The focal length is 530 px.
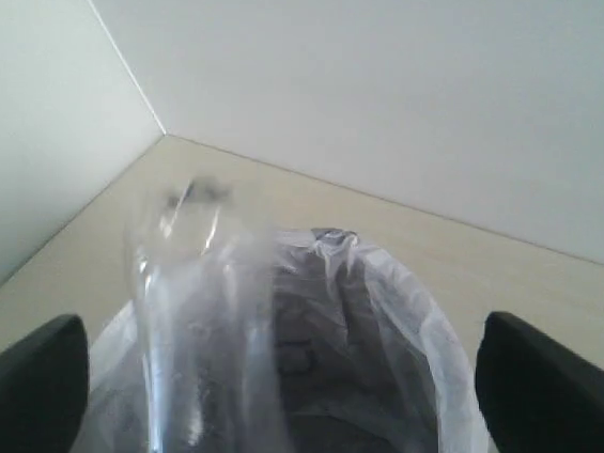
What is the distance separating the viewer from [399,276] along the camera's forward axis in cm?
31.8

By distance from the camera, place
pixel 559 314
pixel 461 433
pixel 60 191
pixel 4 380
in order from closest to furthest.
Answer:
pixel 4 380 → pixel 461 433 → pixel 559 314 → pixel 60 191

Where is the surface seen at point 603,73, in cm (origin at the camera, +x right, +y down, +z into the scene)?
(21.1, -10.8, 37.4)

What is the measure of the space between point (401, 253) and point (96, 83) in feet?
1.672

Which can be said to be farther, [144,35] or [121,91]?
[121,91]

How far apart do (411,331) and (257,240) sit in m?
0.130

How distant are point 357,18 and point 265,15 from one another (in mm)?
108

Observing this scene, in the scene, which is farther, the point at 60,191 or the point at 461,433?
the point at 60,191

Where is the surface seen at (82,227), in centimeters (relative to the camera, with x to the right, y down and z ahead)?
(-34.4, 0.1, 82.3)

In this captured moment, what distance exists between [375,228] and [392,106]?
19.2 centimetres

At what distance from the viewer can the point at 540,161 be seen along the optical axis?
18.90 inches

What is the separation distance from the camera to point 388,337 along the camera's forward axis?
345mm

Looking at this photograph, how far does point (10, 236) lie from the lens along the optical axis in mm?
760

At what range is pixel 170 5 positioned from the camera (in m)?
0.586

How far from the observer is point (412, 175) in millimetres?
603

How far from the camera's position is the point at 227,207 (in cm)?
73.7

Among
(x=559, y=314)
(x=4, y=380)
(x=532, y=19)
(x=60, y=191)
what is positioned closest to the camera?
(x=4, y=380)

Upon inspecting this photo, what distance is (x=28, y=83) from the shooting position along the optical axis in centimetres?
68.9

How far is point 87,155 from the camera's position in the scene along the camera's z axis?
814mm

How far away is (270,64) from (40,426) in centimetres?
52.8

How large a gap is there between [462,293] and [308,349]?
0.697 ft

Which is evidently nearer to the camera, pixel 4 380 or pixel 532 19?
pixel 4 380

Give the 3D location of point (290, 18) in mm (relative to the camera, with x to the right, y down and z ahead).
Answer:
(-11, -197, 494)
